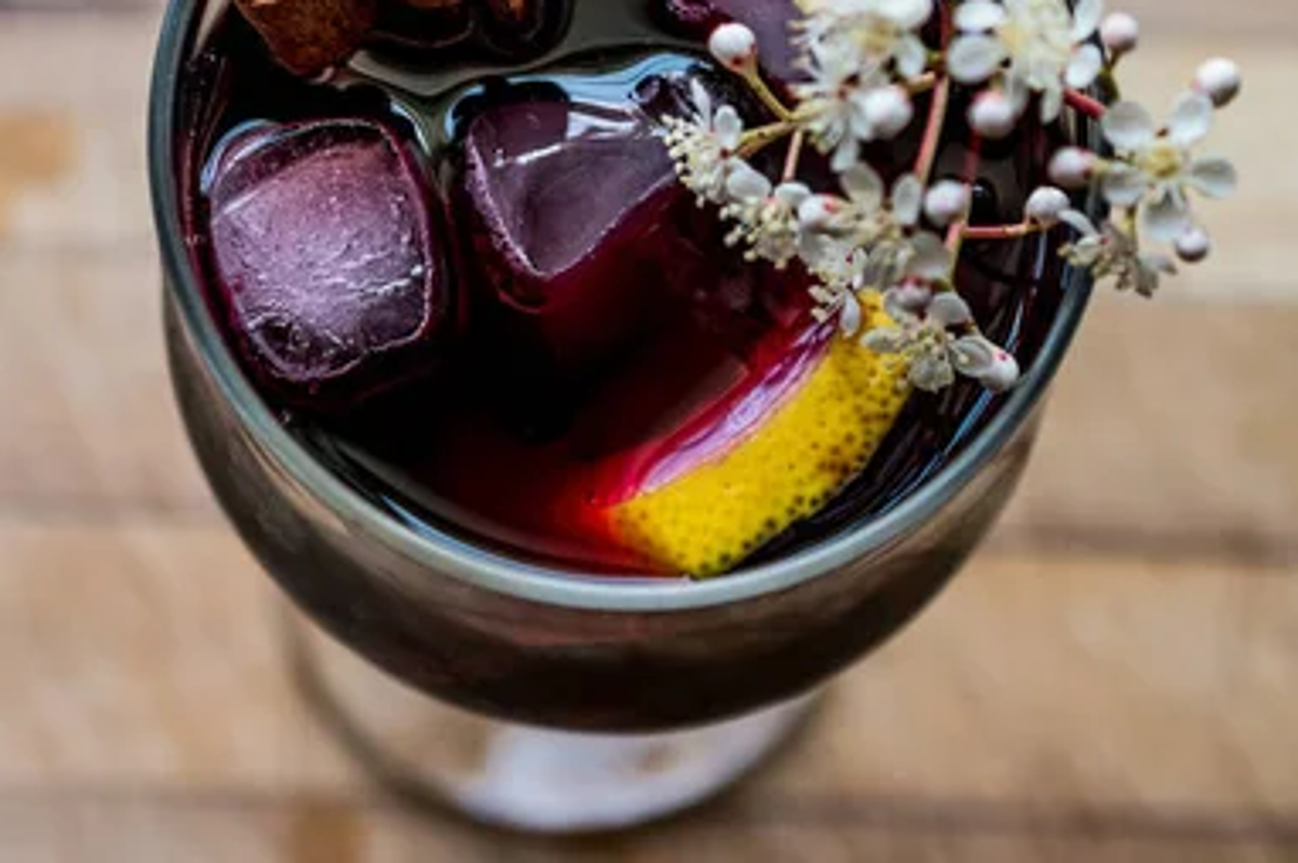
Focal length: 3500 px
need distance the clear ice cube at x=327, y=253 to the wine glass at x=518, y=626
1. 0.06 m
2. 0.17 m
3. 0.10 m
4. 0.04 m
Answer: 4
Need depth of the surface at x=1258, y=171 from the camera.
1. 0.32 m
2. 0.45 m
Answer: 2
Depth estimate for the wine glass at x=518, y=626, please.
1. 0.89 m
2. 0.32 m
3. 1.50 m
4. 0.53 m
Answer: 2
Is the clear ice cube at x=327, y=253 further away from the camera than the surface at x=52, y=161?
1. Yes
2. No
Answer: 2
